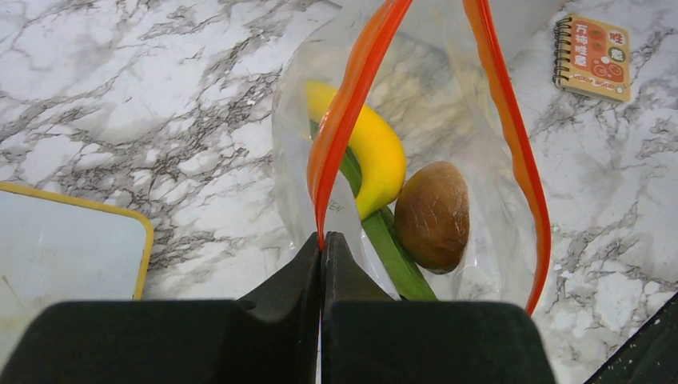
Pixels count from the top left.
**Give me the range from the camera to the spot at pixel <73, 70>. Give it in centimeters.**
About 36.7 centimeters.

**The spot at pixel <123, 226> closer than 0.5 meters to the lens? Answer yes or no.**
Yes.

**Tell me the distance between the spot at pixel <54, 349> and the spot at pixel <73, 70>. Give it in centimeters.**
About 45.1 centimeters.

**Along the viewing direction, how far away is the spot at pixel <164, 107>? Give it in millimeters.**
About 358 millimeters.

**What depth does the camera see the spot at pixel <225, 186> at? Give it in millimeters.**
About 335 millimeters.

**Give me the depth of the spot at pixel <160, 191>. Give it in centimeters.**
About 33.0 centimeters.

